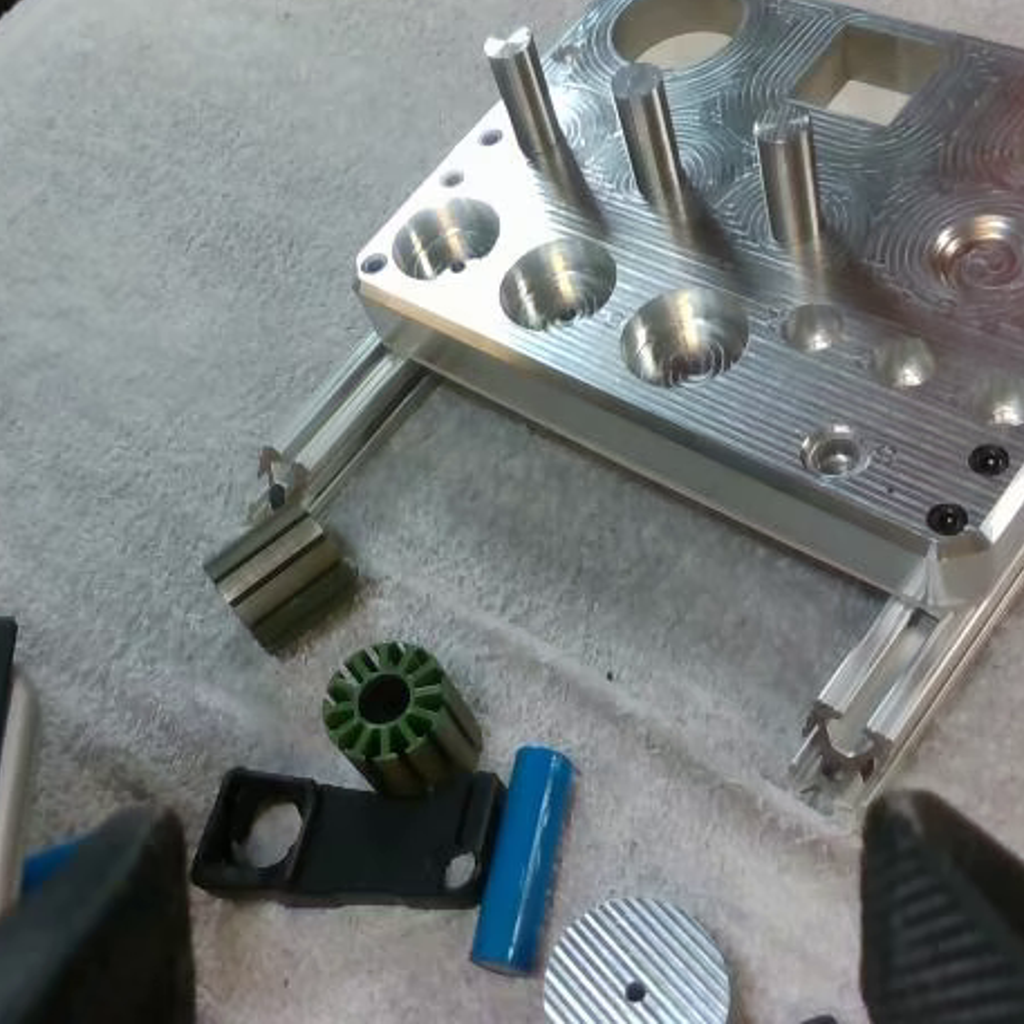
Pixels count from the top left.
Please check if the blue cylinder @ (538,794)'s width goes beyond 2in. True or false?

False

